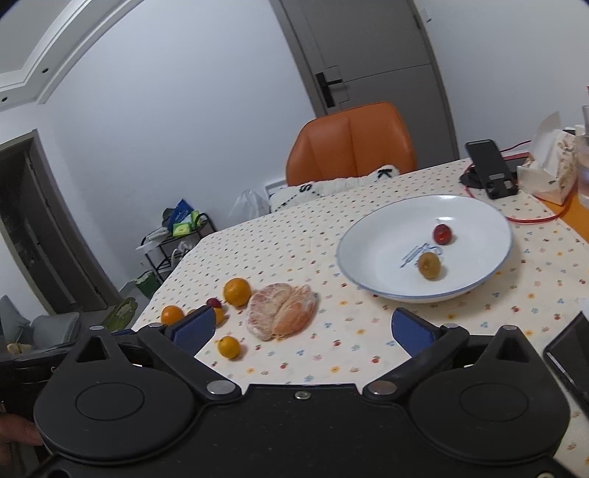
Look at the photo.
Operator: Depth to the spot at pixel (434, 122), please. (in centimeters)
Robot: approximately 155 centimetres
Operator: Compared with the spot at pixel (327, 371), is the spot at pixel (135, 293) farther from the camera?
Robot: yes
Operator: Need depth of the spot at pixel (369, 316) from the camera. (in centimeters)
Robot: approximately 27 centimetres
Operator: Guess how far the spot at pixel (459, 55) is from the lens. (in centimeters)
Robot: approximately 103 centimetres
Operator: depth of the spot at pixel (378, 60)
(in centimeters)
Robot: approximately 140 centimetres
